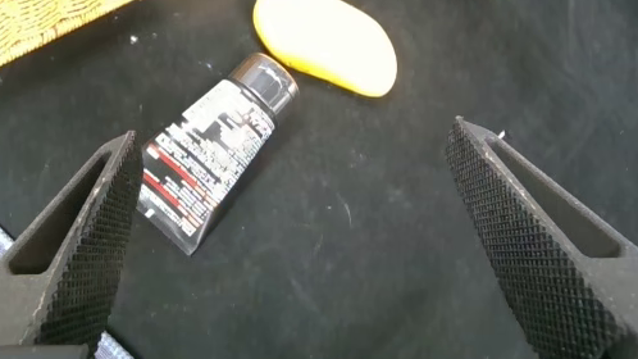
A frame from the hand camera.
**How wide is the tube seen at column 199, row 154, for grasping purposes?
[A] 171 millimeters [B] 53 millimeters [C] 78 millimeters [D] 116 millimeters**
B

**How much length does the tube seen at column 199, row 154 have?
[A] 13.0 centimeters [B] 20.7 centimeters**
A

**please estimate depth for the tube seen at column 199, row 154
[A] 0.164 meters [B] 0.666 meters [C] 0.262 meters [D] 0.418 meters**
C

